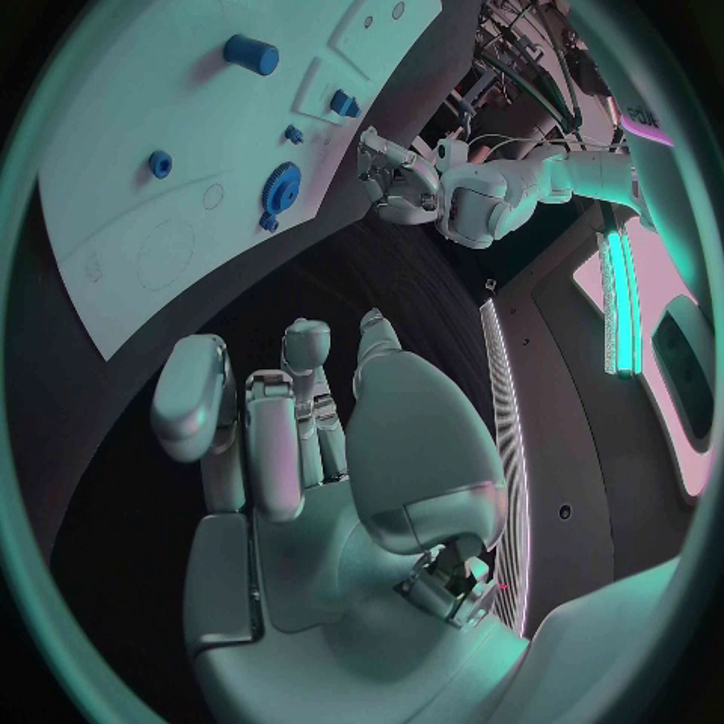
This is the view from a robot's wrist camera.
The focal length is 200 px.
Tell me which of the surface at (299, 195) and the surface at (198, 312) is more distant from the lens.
The surface at (299, 195).

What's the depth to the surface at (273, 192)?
204 millimeters.

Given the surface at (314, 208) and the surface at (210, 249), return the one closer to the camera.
The surface at (210, 249).

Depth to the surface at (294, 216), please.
315 millimeters.

